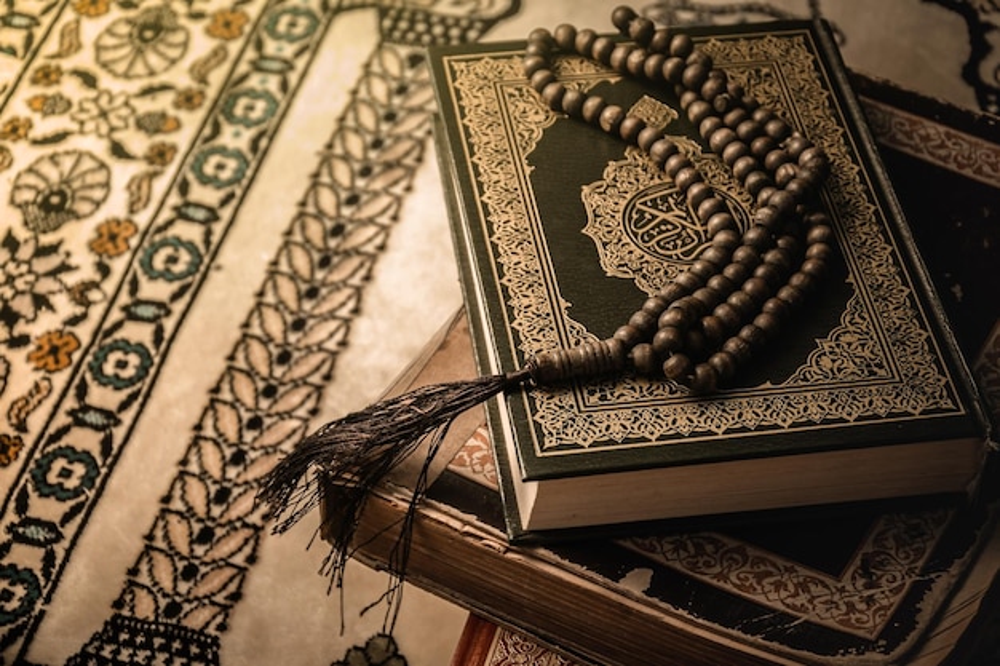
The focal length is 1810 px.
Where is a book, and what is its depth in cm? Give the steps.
Position in the image: (603, 267)
Opposite edges: (440, 123), (967, 492)
Size in pixels = sqrt((967 - 440)^2 + (492 - 123)^2) = 643 px
True size ≈ 21.2 cm
Depth = focal length * true size / size in pixels = 1810 * 21.2 / 643 = 59.7 cm
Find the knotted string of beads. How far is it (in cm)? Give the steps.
Position in the image: (657, 329)
Opposite edges: (273, 531), (786, 123)
Size in pixels = sqrt((786 - 273)^2 + (531 - 123)^2) = 655 px
True size ≈ 22.0 cm
Depth = focal length * true size / size in pixels = 1810 * 22.0 / 655 = 60.8 cm
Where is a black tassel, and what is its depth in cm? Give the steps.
Position in the image: (369, 463)
Opposite edges: (273, 531), (526, 371)
Size in pixels = sqrt((526 - 273)^2 + (531 - 371)^2) = 299 px
True size ≈ 9.8 cm
Depth = focal length * true size / size in pixels = 1810 * 9.8 / 299 = 59.3 cm
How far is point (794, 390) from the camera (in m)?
0.581
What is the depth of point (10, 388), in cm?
76.9
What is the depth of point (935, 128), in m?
0.685
